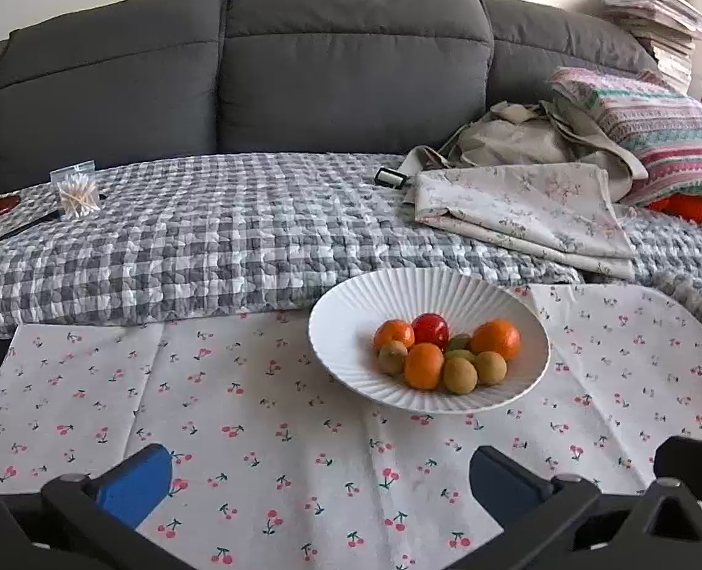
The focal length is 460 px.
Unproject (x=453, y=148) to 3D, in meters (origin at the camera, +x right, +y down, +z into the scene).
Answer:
(0.203, -0.272, 0.867)

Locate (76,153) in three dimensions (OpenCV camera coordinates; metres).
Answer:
(-0.589, -0.306, 0.850)

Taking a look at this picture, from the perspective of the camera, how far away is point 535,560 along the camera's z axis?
0.061m

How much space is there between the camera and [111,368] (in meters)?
0.397

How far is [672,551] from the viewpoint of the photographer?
2.13 inches

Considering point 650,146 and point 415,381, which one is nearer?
point 415,381

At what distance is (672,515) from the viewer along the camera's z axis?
68 millimetres

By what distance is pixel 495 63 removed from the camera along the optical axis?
92.8 cm

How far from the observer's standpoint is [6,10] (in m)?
0.853

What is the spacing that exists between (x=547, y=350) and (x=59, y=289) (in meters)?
0.504

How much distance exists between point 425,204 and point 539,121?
1.425 ft

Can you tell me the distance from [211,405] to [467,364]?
21.1 centimetres

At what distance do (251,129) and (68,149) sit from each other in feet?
1.351

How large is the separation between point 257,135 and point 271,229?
470 millimetres

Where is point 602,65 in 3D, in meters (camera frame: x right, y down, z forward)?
(0.634, -0.569, 0.938)

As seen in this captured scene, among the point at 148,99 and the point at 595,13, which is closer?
the point at 148,99

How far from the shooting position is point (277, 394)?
0.375m

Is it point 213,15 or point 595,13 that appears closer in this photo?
point 213,15

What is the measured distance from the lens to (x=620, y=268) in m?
0.517

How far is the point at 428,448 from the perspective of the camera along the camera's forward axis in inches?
12.82

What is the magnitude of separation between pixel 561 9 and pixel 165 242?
1.138m

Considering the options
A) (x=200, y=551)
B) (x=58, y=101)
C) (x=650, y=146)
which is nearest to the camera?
(x=200, y=551)

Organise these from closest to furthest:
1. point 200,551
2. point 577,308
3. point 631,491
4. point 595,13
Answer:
1. point 200,551
2. point 631,491
3. point 577,308
4. point 595,13
